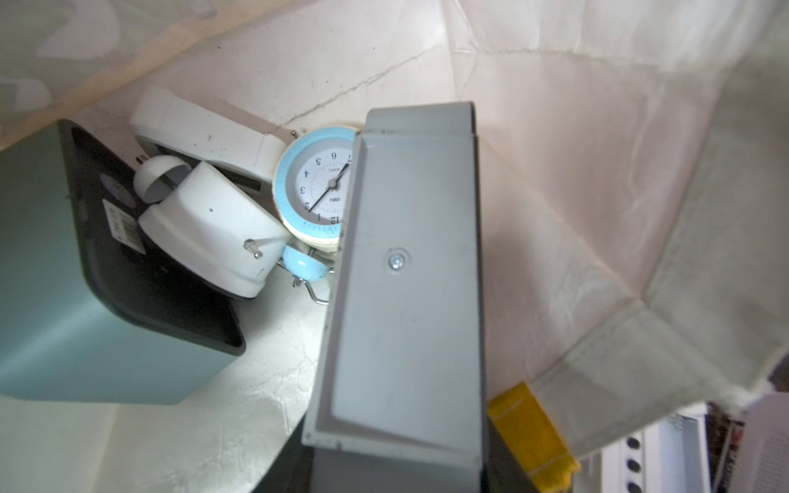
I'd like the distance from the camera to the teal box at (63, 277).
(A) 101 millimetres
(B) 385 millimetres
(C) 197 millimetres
(A)
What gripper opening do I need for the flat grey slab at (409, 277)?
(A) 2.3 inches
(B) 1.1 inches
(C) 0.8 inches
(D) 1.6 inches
(D)
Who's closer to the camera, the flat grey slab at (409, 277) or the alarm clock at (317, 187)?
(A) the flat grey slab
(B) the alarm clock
(A)
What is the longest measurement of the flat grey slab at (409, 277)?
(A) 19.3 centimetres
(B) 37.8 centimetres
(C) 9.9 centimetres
(C)
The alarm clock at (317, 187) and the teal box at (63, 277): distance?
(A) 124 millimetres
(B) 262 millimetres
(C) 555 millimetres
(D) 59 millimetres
(A)
